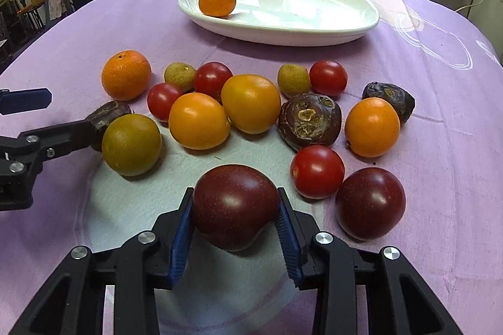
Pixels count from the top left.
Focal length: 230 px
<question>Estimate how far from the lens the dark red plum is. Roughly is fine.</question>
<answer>It's 9 centimetres away.</answer>
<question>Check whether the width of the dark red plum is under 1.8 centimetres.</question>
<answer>nope</answer>
